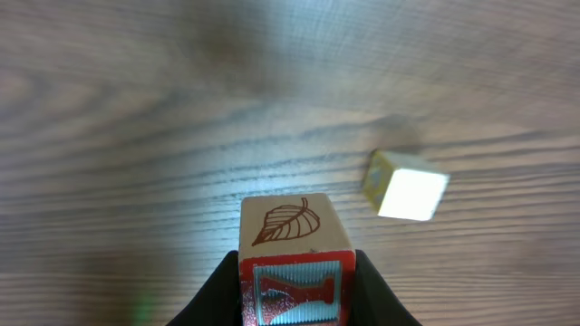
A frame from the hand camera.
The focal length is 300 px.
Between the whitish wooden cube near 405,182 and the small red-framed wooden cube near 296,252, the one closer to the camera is the small red-framed wooden cube.
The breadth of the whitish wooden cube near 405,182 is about 4.2 cm.
